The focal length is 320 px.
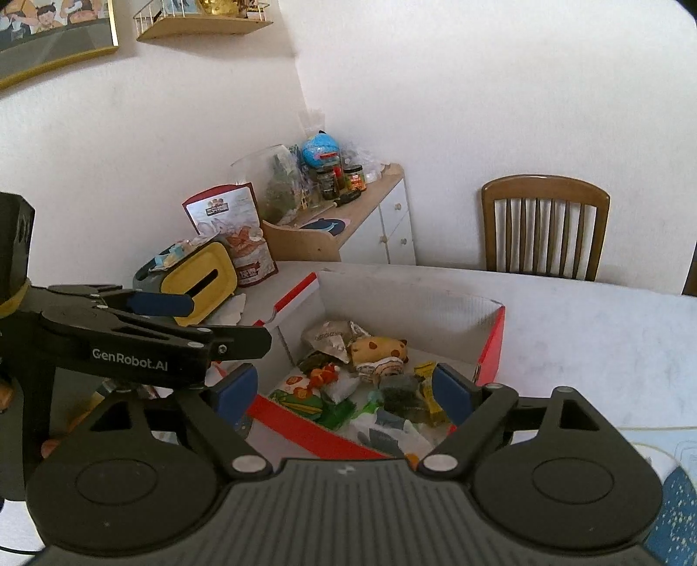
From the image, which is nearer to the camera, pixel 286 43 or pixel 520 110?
pixel 520 110

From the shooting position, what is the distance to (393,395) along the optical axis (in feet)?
1.056

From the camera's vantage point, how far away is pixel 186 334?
13.0 cm

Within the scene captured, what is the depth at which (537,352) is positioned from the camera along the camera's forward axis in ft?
1.260

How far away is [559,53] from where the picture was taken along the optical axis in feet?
2.128

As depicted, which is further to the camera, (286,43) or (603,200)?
(286,43)

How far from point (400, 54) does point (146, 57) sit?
2.618 feet

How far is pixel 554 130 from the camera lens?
0.818 metres

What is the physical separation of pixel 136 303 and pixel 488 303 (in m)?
0.336

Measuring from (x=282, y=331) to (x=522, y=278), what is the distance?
414 mm

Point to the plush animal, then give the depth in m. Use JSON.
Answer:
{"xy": [379, 351], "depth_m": 0.399}

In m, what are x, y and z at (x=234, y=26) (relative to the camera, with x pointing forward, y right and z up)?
(0.678, -0.327, 0.783)

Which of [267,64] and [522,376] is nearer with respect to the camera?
[522,376]

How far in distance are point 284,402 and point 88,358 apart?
0.962ft

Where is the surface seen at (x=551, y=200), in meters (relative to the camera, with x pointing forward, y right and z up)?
(0.883, 0.672, 0.302)

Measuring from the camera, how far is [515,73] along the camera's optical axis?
765mm

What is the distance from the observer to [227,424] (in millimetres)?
70

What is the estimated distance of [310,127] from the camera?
3.708ft
